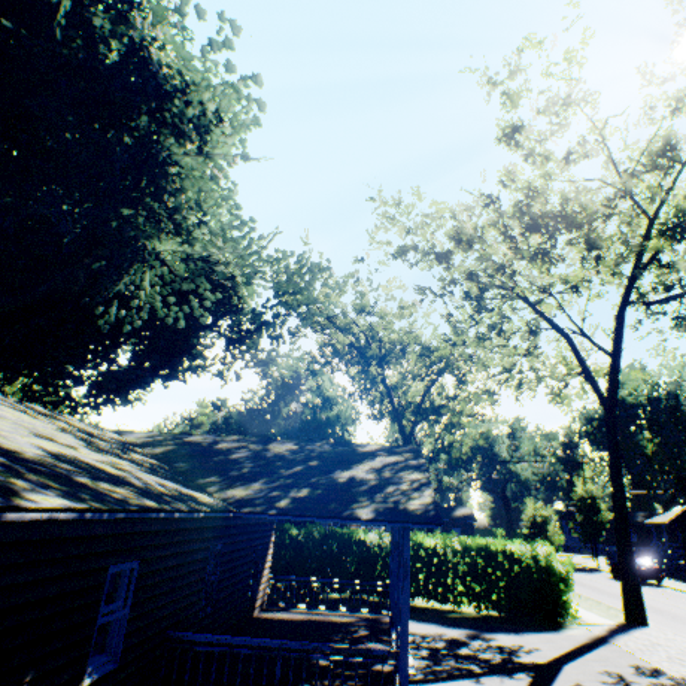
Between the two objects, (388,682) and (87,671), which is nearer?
(87,671)

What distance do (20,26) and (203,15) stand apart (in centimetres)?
884

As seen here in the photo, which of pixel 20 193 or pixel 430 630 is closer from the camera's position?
pixel 20 193

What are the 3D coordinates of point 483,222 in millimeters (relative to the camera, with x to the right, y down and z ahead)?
(7235, -6198, 23781)

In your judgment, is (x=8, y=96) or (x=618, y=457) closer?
(x=8, y=96)

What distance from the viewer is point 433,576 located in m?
21.2

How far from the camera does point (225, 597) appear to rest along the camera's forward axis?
1433 centimetres

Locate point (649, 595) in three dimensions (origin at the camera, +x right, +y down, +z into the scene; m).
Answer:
(18.79, 15.34, 29.41)

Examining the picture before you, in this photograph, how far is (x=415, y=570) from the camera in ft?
70.5

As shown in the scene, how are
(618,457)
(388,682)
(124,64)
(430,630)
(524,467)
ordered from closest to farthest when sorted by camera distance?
(388,682) → (124,64) → (430,630) → (618,457) → (524,467)

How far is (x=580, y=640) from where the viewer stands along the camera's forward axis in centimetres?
1703

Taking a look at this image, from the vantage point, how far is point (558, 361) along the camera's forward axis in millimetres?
25410

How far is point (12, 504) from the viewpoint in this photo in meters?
4.07

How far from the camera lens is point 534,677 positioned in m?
12.7

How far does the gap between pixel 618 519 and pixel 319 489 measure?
54.8 ft

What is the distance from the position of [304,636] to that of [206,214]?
14040 mm

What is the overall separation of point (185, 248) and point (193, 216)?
10.2 feet

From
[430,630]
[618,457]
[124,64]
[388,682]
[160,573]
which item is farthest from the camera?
[618,457]

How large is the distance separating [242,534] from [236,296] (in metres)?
13.3

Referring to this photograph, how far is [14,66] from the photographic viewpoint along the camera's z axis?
49.5ft

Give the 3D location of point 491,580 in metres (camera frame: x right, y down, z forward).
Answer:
(6.26, 9.87, 20.36)

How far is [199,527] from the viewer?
11887 mm

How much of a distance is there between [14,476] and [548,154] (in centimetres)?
2290
